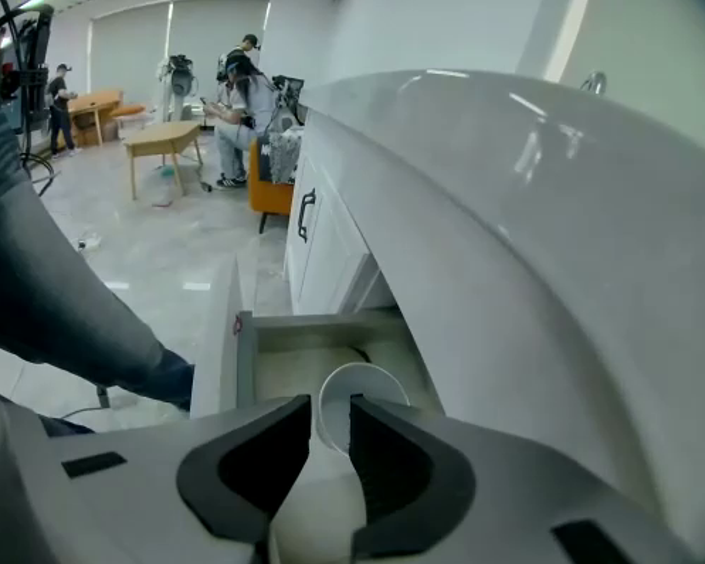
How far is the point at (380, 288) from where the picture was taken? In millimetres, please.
249 mm.
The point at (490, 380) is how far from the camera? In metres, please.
0.090 m.
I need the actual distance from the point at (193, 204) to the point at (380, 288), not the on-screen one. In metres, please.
1.616 m.
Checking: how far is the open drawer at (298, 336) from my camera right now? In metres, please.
0.220 m.
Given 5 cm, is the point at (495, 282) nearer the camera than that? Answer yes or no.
No.
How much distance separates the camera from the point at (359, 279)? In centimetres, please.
24.5 cm.
